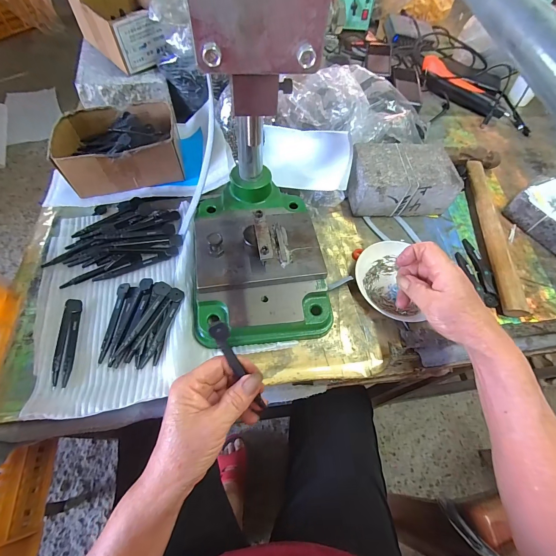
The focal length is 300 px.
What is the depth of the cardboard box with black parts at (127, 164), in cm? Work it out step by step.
Endpoints: (48, 158), (177, 135)
True size ≈ 19.8 cm
Size in the image = √((177 − 48)² + (158 − 135)²) = 131 px
Distance from the camera = focal length × true size ÷ size in the image = 300 × 19.8 ÷ 131 = 45.3 cm
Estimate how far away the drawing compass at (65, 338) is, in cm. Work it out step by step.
Endpoints: (74, 299), (57, 385)
True size ≈ 9.8 cm
Size in the image = √((74 − 57)² + (385 − 299)²) = 88 px
Distance from the camera = focal length × true size ÷ size in the image = 300 × 9.8 ÷ 88 = 33.4 cm
